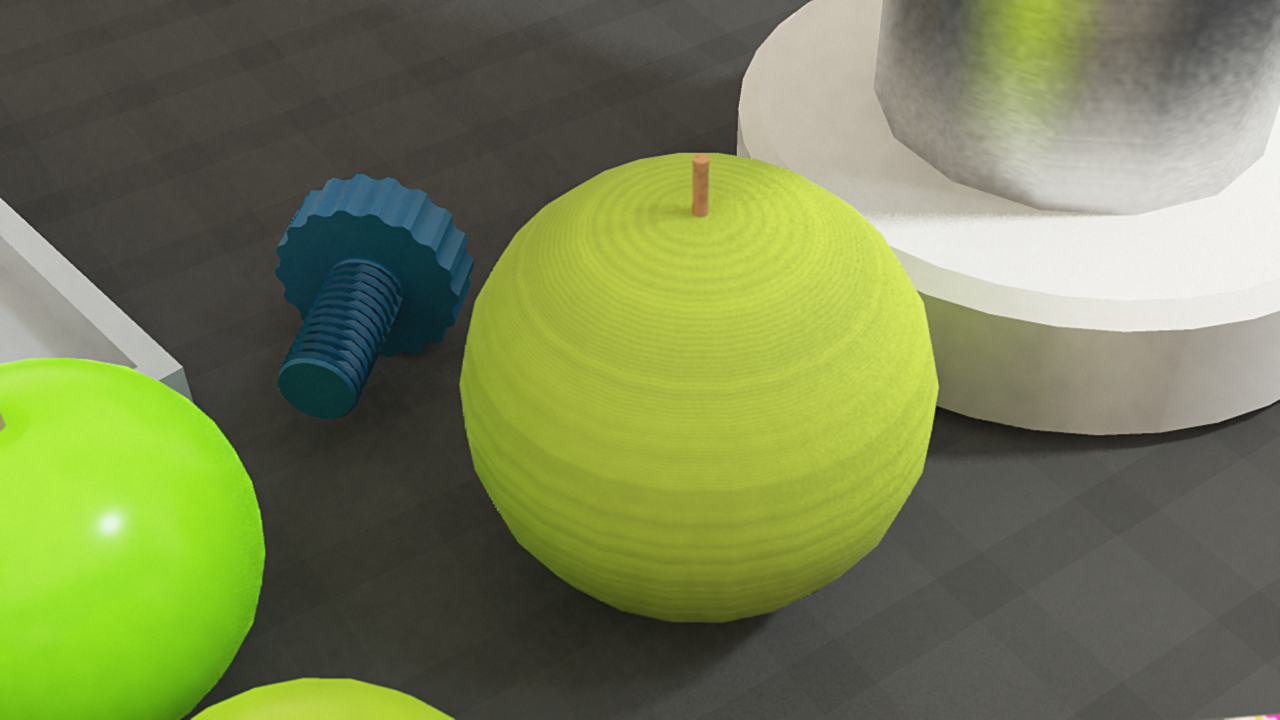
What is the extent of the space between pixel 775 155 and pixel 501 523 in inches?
3.71

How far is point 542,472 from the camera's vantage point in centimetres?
23.4

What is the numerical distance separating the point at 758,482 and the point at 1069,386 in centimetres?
9.2

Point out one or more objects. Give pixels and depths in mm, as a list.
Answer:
- bolt (365, 286): 301 mm

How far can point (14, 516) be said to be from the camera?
0.217m

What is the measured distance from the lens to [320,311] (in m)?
0.296

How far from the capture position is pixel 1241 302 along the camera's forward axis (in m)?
0.282

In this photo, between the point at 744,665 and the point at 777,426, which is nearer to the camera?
the point at 777,426

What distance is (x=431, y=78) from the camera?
40.2 centimetres

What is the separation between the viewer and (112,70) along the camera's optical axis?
407mm

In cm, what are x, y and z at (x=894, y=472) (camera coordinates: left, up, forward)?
(-4.0, -1.8, 24.0)

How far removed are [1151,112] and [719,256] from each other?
101mm

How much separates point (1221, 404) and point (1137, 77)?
0.066 m

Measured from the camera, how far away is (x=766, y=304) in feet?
0.747

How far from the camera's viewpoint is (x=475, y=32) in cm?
41.9

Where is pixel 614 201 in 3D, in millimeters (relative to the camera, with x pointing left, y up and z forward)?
(4, 25, 243)

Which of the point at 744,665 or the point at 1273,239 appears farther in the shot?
the point at 1273,239

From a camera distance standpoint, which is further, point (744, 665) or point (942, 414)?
point (942, 414)
